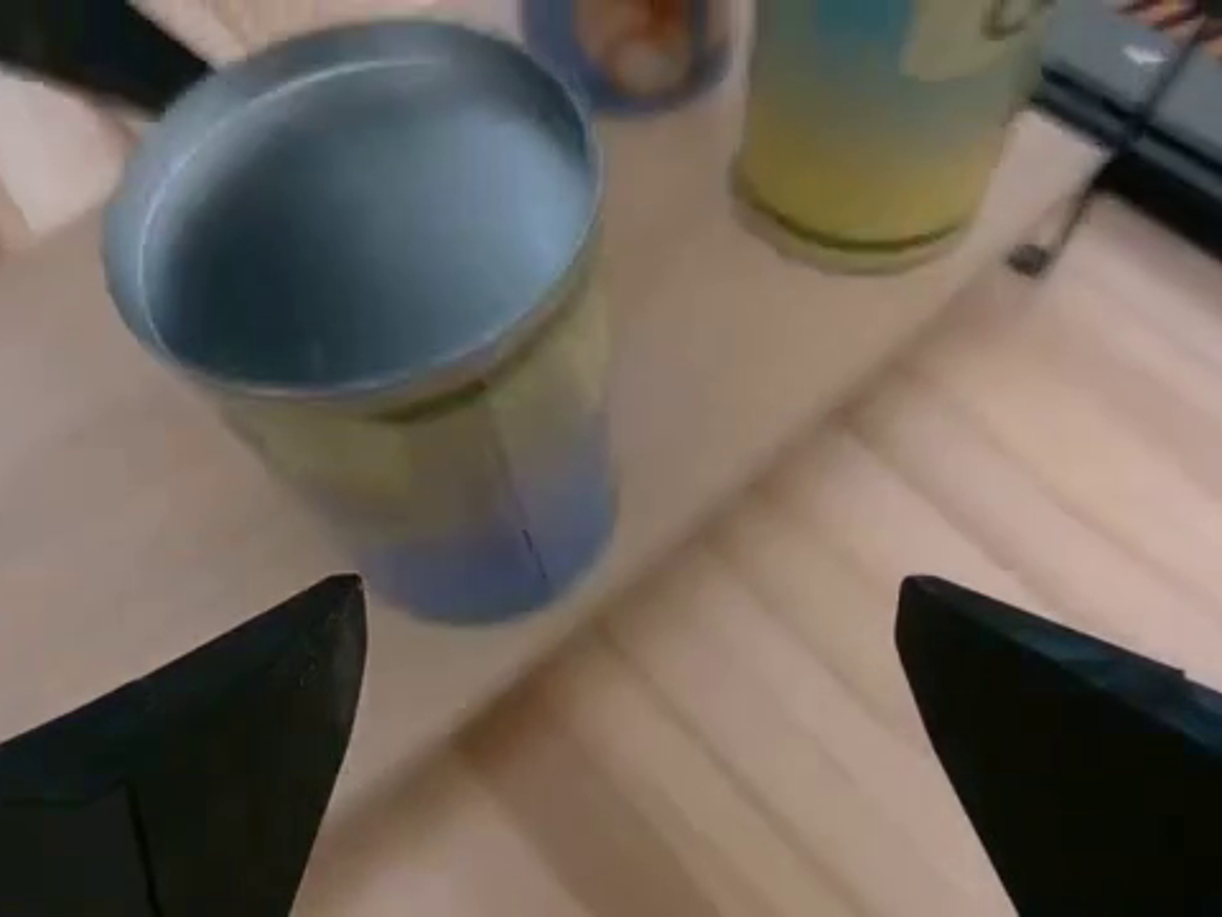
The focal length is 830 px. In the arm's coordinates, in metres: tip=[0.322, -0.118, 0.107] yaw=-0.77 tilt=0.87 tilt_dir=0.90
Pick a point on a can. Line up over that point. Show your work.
Can: pixel (355, 215)
Spot straight below the gripper: (655, 757)
Gap right in the picture ≈ -0.038 m
Gap up in the picture ≈ 0.049 m
Picture right, in the arm's axes = (cos(yaw), sin(yaw)) = (cos(-0.77), sin(-0.77)) = (0.718, -0.696)
Picture up, in the arm's axes = (-sin(yaw), cos(yaw)) = (0.696, 0.718)
Move = gap right × picture right + gap up × picture up = -0.038 × (0.718, -0.696) + 0.049 × (0.696, 0.718) = (0.007, 0.062) m
Goal = tip + move = (0.322, -0.118) + (0.007, 0.062) = (0.329, -0.056) m
Length of the move = √(0.007² + 0.062²) = 0.062 m
Lined up before the move (within 0.02 m)? 0.062 ≥ 0.02, so no
